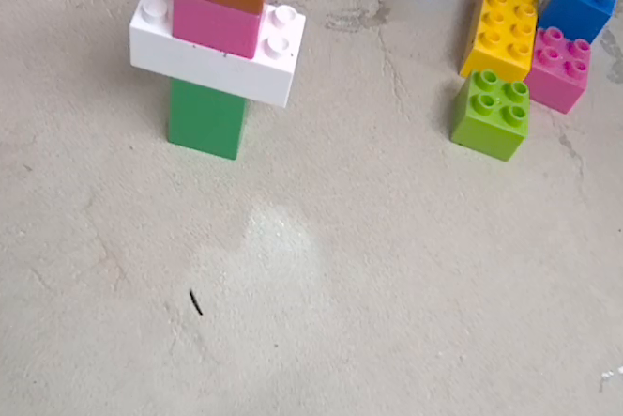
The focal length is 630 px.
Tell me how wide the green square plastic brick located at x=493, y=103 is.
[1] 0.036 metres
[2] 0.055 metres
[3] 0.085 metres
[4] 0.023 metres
[1] 0.036 metres

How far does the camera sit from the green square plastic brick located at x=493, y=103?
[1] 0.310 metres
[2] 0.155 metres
[1] 0.310 metres

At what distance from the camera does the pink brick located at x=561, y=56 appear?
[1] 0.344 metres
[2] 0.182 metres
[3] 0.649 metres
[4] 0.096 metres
[1] 0.344 metres

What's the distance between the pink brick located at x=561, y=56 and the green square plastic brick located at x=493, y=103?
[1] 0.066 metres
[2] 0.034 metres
[1] 0.066 metres

